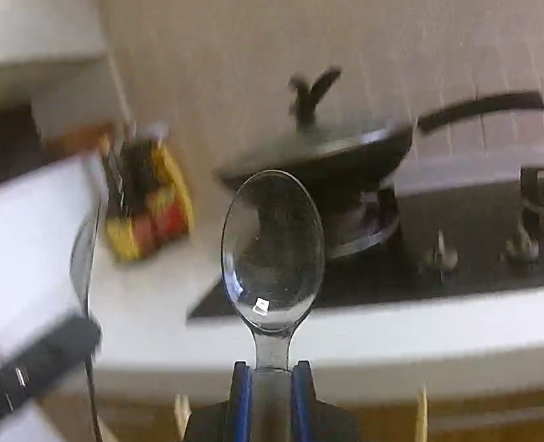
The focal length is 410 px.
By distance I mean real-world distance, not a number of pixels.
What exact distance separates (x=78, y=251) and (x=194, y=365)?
1.661 feet

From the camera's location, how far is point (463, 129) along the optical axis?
0.79 m

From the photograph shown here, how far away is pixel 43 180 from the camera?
2.309 feet

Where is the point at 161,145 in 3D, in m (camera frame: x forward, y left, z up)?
(0.924, 0.259, 0.182)

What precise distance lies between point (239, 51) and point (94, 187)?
0.44 metres

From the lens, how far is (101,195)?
33.60 inches

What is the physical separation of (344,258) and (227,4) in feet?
2.12

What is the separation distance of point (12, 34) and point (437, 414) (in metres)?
0.90

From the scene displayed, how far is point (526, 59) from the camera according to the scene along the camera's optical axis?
2.244 feet

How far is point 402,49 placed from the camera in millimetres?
762

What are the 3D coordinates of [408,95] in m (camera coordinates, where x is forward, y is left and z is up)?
(0.791, -0.282, 0.270)

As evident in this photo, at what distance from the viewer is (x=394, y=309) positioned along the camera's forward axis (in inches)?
15.20

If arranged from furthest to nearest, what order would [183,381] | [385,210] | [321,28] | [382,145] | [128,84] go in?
1. [128,84]
2. [321,28]
3. [385,210]
4. [382,145]
5. [183,381]

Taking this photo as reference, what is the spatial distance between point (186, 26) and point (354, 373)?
84.7 centimetres

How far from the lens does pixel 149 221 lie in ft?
2.75

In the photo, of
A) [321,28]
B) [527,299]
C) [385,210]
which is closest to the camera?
[527,299]

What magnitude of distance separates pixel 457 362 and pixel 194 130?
801 millimetres

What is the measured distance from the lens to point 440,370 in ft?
0.99

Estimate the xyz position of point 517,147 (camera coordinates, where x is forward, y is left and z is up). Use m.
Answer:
(0.755, -0.526, 0.176)

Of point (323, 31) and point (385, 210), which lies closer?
point (385, 210)

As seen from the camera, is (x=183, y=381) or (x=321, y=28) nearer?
(x=183, y=381)

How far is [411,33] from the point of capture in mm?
745

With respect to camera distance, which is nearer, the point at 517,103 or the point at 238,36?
the point at 517,103
